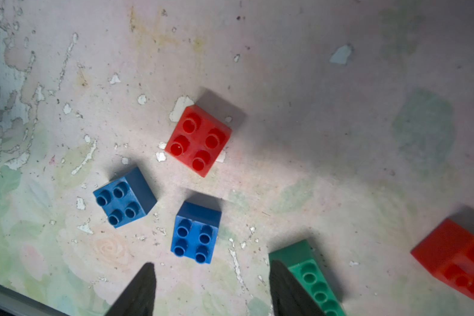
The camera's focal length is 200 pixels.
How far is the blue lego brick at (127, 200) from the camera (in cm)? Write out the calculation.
True span ≈ 3.1 cm
Opposite edges: (115, 180), (137, 218)
Apparent span = sqrt((137 - 115)^2 + (218 - 180)^2) = 44 px
Depth = focal length * true span / apparent span = 200 * 3.1 / 44 = 14.1 cm
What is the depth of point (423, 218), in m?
0.134
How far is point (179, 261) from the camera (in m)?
0.181
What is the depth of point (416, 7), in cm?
10.7
